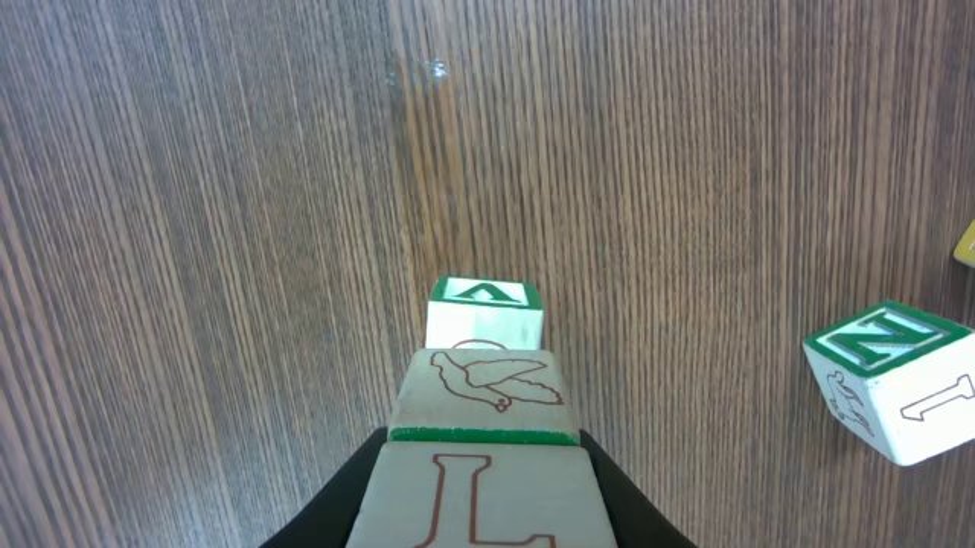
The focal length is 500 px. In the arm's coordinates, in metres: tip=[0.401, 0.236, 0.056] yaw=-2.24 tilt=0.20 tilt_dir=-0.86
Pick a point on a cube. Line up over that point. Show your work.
Cube: pixel (891, 358)
Going straight down, the gripper lands at: (476, 334)
Offset right in the picture ≈ 0.112 m
Offset up in the picture ≈ 0.002 m
Picture right, in the arm's axes = (cos(yaw), sin(yaw)) = (cos(-2.24), sin(-2.24)) = (-0.620, -0.784)
Picture up, in the arm's axes = (-sin(yaw), cos(yaw)) = (0.784, -0.620)
Move = offset right * picture right + offset up * picture up = 0.112 * (-0.620, -0.784) + 0.002 * (0.784, -0.620) = (-0.068, -0.089) m
New position = tip + move = (0.401, 0.236) + (-0.068, -0.089) = (0.333, 0.147) m
Length of the move = sqrt((-0.068)^2 + (-0.089)^2) = 0.112 m
Lined up already (within 0.02 m)? 0.112 >= 0.02, so no
